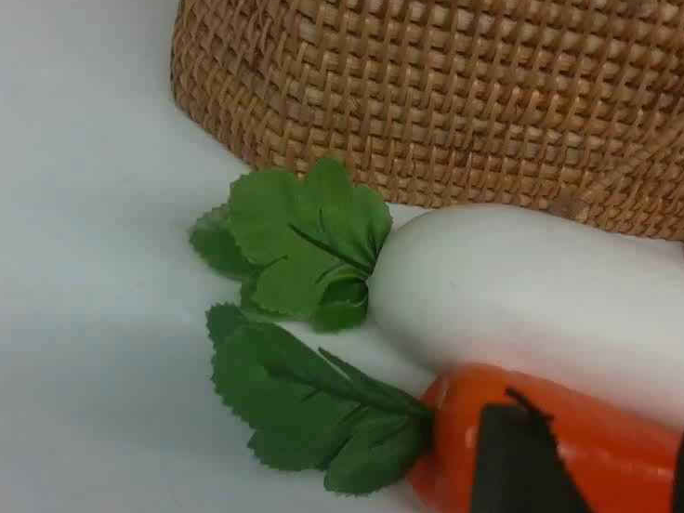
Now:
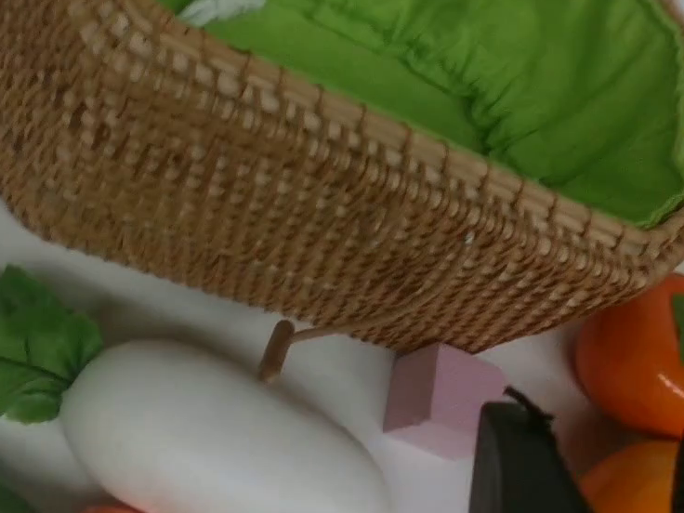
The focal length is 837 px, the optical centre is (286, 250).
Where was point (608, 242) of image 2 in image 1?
out of view
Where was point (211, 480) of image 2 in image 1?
[567, 302]
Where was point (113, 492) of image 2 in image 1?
[459, 356]
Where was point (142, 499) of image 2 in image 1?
[497, 346]
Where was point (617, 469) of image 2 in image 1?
out of view
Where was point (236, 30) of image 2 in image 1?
hidden
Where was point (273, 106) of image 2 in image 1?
out of view
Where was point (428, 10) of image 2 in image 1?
out of view
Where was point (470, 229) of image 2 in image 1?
out of view
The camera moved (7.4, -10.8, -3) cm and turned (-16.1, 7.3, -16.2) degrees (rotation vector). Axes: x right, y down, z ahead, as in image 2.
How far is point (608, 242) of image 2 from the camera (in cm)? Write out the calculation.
Match in image 1: out of view, so can't triangulate
Depth ≈ 28.1 cm
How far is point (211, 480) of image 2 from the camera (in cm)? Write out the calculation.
Match in image 1: (567, 302)
Lens distortion: small
Without the rotation = (567, 302) rotated by (16.1, -7.3, 16.2) degrees = (464, 130)
Parallax in y = 130 - 480 = -350 px
Pixels from centre = 130 - 250 = -120 px
Depth = (focal length × move down - pixels from centre × move ahead) / parallax = (837 × (-10.8) - (-120) × (-3)) / (-350) = (-9039.6 - 360) / (-350) = -9399.6 / (-350) = 26.9 cm
